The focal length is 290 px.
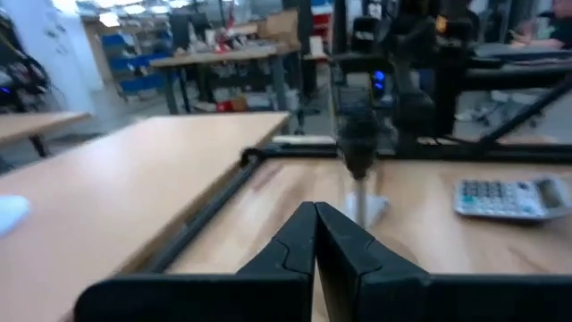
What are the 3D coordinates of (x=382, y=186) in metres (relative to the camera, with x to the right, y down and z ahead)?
(0.193, 0.047, 0.593)

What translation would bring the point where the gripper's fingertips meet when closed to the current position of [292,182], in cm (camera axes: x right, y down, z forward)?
(-0.1, 2.4, 54.1)

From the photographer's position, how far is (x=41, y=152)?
7.727 ft

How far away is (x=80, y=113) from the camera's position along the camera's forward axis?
151.8cm

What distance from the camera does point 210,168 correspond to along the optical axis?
761 millimetres

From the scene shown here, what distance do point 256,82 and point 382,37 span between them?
2.694 metres

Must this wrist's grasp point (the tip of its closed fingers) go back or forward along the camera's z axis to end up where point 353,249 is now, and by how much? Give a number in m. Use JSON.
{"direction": "back", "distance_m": 0.042}

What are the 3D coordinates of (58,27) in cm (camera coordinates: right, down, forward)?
(-356.2, -211.0, 443.6)

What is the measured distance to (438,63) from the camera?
464mm

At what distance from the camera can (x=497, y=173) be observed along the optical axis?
1.930 ft

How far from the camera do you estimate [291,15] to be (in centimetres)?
252.3

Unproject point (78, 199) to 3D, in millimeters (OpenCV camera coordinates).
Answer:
(-495, 85, 674)

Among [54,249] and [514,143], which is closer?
[54,249]

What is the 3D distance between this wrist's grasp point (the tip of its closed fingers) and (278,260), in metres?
0.049

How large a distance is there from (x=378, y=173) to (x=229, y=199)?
1.088 ft

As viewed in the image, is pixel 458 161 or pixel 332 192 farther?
pixel 458 161

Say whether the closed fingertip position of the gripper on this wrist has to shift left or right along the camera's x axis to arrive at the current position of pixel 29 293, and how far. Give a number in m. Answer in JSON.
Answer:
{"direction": "left", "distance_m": 0.379}

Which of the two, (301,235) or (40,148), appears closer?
(301,235)

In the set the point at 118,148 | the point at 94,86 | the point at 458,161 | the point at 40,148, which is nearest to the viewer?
the point at 458,161

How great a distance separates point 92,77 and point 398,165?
5945 mm

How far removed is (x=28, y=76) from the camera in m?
2.015

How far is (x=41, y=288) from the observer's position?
16.39 inches

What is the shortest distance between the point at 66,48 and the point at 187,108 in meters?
2.977

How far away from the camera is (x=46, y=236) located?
0.545 m

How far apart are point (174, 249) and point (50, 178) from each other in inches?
24.77

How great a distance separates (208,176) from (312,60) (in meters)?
3.291

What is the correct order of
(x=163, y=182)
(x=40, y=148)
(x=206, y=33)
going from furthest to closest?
(x=206, y=33)
(x=40, y=148)
(x=163, y=182)
